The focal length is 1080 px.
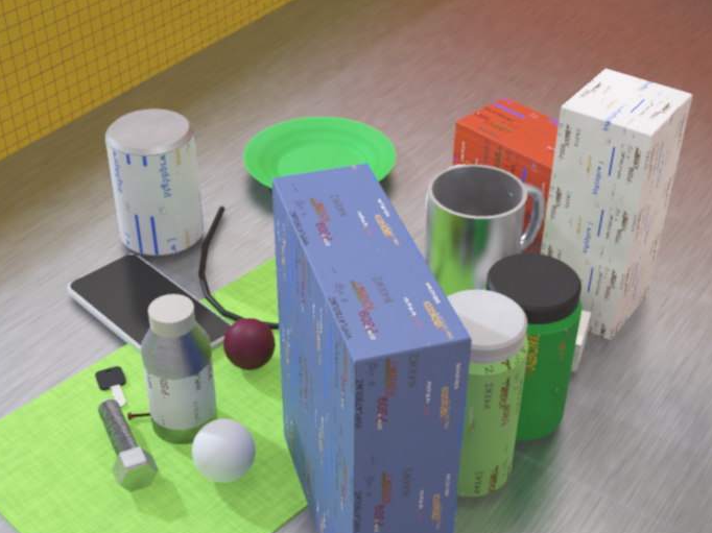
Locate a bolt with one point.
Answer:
(129,457)

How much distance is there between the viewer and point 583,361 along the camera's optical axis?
33.16 inches

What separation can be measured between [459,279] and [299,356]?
0.782 ft

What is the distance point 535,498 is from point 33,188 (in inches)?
22.58

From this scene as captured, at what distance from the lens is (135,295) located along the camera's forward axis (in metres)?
0.886

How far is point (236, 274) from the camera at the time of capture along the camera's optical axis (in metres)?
0.926

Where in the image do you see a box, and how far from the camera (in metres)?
(368, 381), 0.521 metres

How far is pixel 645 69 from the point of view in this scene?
4.059 feet

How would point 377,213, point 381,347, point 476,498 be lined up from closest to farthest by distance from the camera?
point 381,347 < point 377,213 < point 476,498

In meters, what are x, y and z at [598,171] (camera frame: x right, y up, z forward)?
(0.176, 0.069, 0.789)

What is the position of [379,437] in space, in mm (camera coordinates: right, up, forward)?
(12, -87, 548)

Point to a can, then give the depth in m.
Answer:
(156, 182), 0.896 m

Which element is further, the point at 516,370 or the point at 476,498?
the point at 476,498

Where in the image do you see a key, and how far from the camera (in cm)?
(112, 382), 81.1 cm

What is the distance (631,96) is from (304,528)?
1.270 feet

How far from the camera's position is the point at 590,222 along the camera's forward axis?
81.6 centimetres

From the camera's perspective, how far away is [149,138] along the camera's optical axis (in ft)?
2.930

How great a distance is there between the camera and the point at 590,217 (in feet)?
2.669

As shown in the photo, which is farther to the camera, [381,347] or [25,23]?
[25,23]

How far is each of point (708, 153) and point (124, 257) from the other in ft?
1.923

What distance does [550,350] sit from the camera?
0.717m
